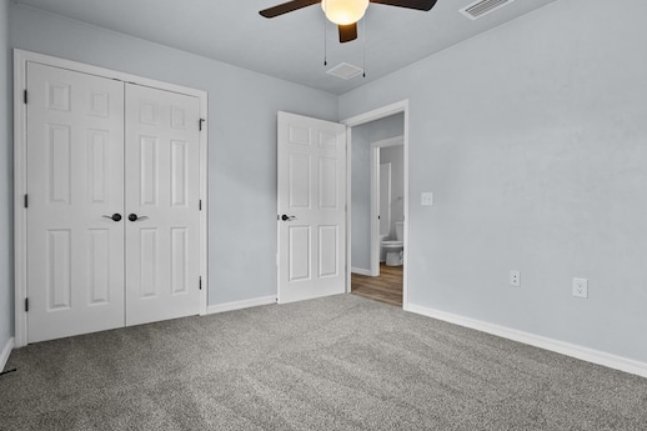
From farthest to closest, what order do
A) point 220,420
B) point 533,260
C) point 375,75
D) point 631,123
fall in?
1. point 375,75
2. point 533,260
3. point 631,123
4. point 220,420

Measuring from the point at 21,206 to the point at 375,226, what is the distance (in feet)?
14.4

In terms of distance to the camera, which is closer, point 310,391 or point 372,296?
point 310,391

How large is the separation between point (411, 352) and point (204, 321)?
183cm

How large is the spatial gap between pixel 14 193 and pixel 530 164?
12.6 ft

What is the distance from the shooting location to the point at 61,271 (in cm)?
286

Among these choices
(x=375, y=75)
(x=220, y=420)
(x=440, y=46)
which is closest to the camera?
(x=220, y=420)

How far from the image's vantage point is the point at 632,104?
2.34 metres

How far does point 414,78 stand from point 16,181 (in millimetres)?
3486

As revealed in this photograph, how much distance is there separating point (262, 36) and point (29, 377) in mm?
2947

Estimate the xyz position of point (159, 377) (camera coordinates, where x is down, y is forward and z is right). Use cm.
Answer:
(97, 219, -98)

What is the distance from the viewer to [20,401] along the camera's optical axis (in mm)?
1896

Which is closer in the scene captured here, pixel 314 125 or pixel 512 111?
pixel 512 111

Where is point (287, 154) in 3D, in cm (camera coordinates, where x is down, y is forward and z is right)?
(-67, 404, -39)

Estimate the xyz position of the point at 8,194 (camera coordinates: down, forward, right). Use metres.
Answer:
(-0.15, 2.60, -2.23)

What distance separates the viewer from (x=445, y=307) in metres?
3.41

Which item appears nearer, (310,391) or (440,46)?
(310,391)

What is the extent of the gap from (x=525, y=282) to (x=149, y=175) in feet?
10.6

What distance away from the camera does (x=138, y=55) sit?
322 cm

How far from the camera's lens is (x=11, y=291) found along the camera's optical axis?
2.65 metres

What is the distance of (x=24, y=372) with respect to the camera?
2224 millimetres

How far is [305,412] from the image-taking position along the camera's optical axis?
71.3 inches

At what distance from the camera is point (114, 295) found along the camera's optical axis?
308 cm
